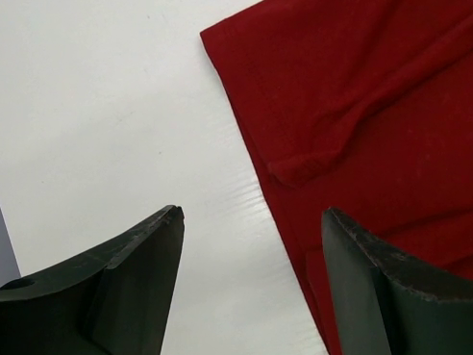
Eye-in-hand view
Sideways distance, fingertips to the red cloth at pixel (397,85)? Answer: 0.085 m to the right
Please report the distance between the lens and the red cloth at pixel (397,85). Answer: 0.220 m
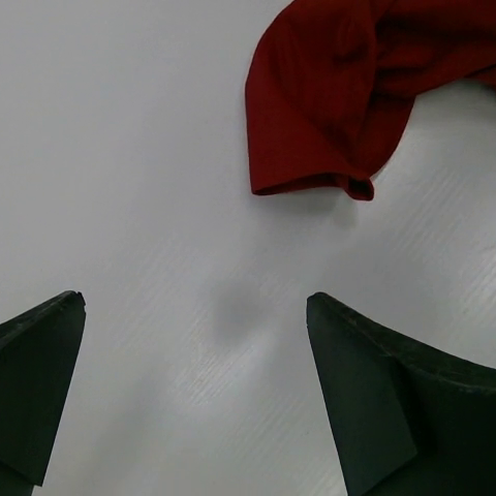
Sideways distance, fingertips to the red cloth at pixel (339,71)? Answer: 0.086 m to the right
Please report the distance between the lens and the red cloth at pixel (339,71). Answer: 0.249 m
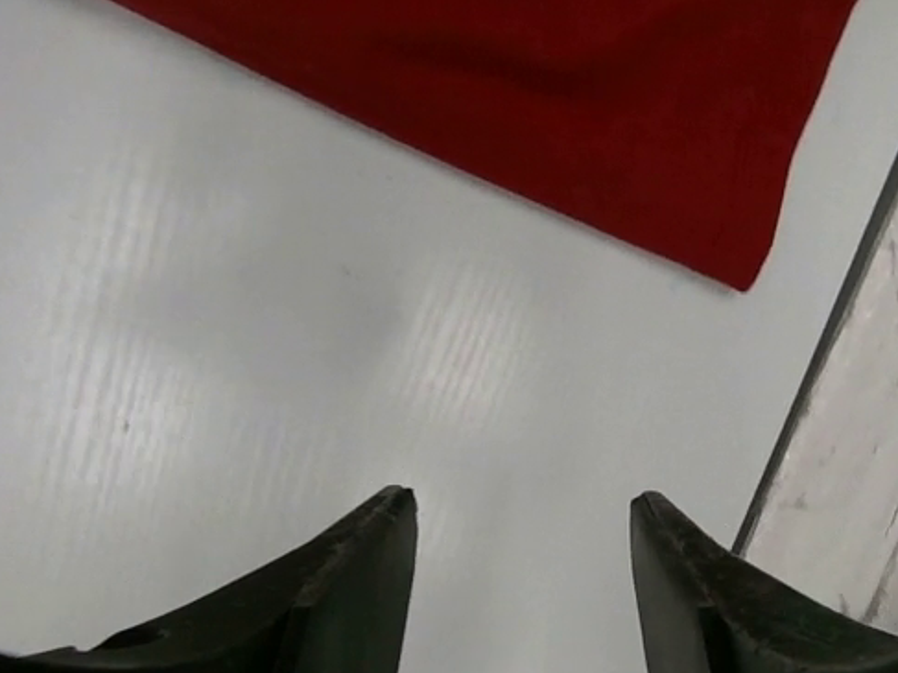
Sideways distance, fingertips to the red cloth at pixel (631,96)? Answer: 0.033 m to the right
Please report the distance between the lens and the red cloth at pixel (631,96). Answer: 0.241 m
